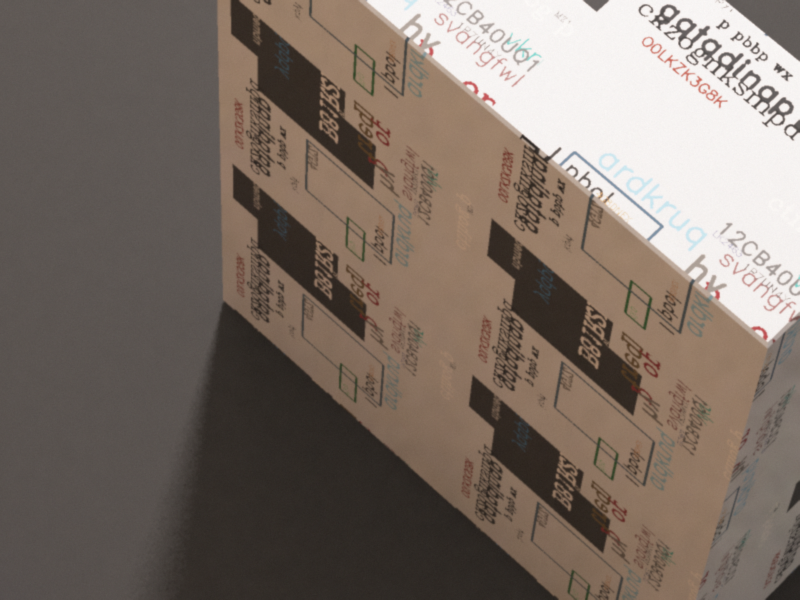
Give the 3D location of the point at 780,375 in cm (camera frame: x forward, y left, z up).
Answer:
(80.3, -8.2, -1.6)

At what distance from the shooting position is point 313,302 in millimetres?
960

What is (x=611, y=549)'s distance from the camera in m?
0.922

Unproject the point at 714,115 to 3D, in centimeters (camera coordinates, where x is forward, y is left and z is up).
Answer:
(79.9, -6.8, 4.0)

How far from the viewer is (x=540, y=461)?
3.010 ft

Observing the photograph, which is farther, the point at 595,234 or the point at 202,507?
the point at 202,507

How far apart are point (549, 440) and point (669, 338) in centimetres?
10.0

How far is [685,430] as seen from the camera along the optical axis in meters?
0.837

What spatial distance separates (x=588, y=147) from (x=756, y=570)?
0.184 meters

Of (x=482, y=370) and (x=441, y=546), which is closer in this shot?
(x=482, y=370)

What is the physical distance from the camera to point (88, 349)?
3.296ft

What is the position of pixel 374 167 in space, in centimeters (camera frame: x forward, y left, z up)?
(86.8, 0.6, 3.1)

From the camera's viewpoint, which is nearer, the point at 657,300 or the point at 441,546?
the point at 657,300

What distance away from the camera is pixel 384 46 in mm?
816

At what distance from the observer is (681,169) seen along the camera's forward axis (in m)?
0.793

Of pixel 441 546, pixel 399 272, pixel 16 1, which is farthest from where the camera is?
pixel 16 1

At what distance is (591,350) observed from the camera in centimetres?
84.6

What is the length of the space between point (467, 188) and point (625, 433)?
74 mm

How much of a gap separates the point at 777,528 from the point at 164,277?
0.636 ft

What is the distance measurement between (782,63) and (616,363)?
82mm

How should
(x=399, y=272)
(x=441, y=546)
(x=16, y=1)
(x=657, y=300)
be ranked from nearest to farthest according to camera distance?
(x=657, y=300) < (x=399, y=272) < (x=441, y=546) < (x=16, y=1)

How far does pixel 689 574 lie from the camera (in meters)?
0.895

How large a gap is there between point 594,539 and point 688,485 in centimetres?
7.3
